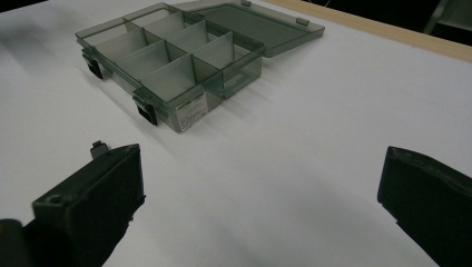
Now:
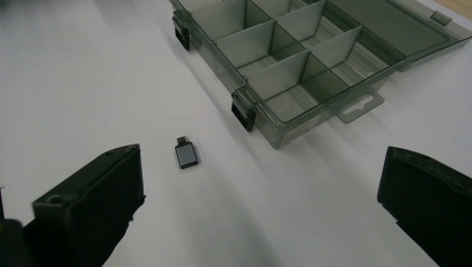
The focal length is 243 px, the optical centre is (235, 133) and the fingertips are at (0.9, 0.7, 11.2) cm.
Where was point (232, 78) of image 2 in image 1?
[130, 85]
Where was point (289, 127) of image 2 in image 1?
[176, 106]
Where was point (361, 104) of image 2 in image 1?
[235, 81]
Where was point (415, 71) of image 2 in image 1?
[287, 58]
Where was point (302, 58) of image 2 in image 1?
[188, 61]
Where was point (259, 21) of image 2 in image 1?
[153, 42]
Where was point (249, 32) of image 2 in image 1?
[145, 51]
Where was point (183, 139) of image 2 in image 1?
[98, 142]
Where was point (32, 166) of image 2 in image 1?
out of view
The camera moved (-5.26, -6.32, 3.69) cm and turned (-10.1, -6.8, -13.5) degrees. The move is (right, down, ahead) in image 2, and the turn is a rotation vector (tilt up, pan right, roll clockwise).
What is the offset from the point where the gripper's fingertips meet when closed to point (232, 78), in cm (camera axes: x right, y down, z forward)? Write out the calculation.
In image 1: (130, 85)
Lens distortion: small
With the camera's turn undone = (130, 85) rotated by (10.1, 6.8, 13.5) degrees = (177, 21)
Parallax in y = 21 − 78 = -57 px
Pixels from centre = 21 − 133 = -112 px
Depth = (focal length × move down − pixels from centre × move ahead) / parallax = (243 × (-6.32) − (-112) × 3.69) / (-57) = (-1535.76 − (-413.28)) / (-57) = -1122.48 / (-57) = 19.7 cm
Right of the camera = (x − centre x) × depth / focal length = (232 − 235) × 19.7 / 243 = -0.2 cm
Down from the camera = (y − centre y) × depth / focal length = (78 − 133) × 19.7 / 243 = -4.5 cm
Offset = (right, down, depth) − fingertips = (-0.2, -4.5, 19.7) − (0.9, 0.7, 11.2) = (-1.1, -5.2, 8.5) cm
Between the fingers? no
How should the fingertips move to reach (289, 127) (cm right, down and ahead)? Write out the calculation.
In image 1: (176, 106)
Lens distortion: small
With the camera's turn undone = (176, 106) rotated by (10.1, 6.8, 13.5) degrees = (217, 53)
Parallax in y = 53 − 127 = -74 px
Pixels from centre = 53 − 133 = -80 px
Depth = (focal length × move down − pixels from centre × move ahead) / parallax = (243 × (-6.32) − (-80) × 3.69) / (-74) = (-1535.76 − (-295.2)) / (-74) = -1240.56 / (-74) = 16.8 cm
Right of the camera = (x − centre x) × depth / focal length = (289 − 235) × 16.8 / 243 = 3.7 cm
Down from the camera = (y − centre y) × depth / focal length = (127 − 133) × 16.8 / 243 = -0.4 cm
Offset = (right, down, depth) − fingertips = (3.7, -0.4, 16.8) − (0.9, 0.7, 11.2) = (2.8, -1.1, 5.6) cm
Between the fingers? no
